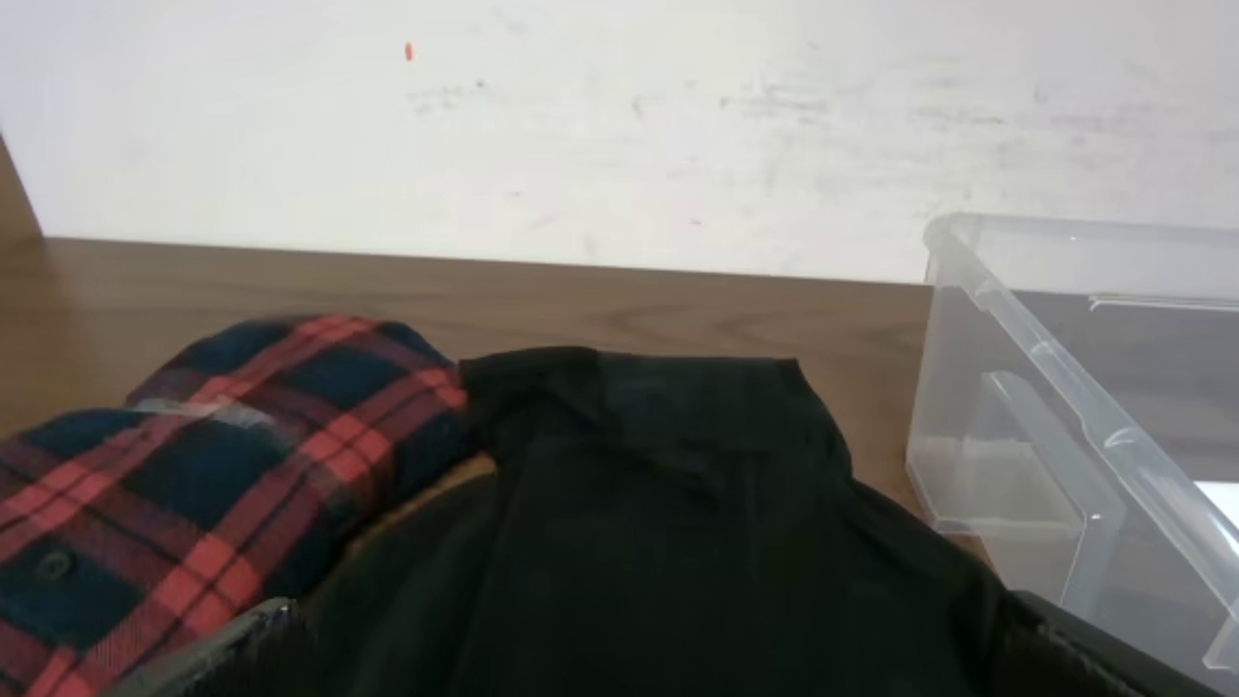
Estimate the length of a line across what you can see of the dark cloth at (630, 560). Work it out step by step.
Physical span: about 24.2 cm
Endpoints: (353, 560), (974, 560)
Span in pixels = 974 - 353 = 621 px
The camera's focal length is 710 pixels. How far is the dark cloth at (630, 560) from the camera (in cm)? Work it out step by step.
Distance from the camera = focal length * physical span / span in pixels = 710 * 24.2 / 621 = 27.7 cm
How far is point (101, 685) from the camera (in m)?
0.204
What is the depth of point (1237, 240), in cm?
33.9
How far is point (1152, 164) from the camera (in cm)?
52.8
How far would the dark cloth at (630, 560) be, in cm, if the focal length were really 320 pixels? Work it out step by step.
Distance from the camera = focal length * physical span / span in pixels = 320 * 24.2 / 621 = 12.5 cm
